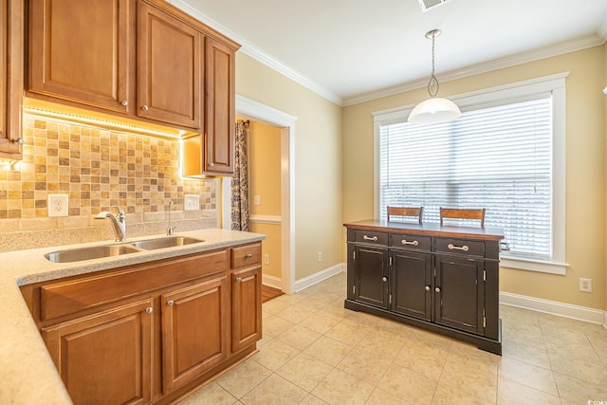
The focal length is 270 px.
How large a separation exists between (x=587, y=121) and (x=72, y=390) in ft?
14.0

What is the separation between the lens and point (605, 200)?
253 centimetres

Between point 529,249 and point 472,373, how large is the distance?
5.83 ft

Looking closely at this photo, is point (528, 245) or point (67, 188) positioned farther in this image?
point (528, 245)

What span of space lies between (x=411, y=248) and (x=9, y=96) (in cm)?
273

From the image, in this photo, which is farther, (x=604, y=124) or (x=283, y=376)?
(x=604, y=124)

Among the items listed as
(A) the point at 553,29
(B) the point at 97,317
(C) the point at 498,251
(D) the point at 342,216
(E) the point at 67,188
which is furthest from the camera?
(D) the point at 342,216

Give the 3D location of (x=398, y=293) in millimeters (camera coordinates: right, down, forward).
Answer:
(888, 849, 2539)

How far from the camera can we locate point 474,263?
2146 mm

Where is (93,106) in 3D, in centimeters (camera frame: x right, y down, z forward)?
(-114, -52, 148)

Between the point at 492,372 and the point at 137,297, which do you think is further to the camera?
the point at 492,372

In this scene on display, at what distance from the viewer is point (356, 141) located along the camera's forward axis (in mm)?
4176

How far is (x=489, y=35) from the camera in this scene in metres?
2.57

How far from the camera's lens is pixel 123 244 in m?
1.71

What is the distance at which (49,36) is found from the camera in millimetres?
1335

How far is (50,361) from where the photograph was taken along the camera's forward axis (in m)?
0.49

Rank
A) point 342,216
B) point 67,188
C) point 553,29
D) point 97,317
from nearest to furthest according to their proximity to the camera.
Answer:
point 97,317
point 67,188
point 553,29
point 342,216

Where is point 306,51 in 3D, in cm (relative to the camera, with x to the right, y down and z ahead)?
(3, -158, 285)

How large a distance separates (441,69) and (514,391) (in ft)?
10.5

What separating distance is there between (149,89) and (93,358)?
1484mm

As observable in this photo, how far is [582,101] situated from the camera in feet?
8.62

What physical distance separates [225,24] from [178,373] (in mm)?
2687

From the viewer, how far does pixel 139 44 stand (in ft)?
5.36
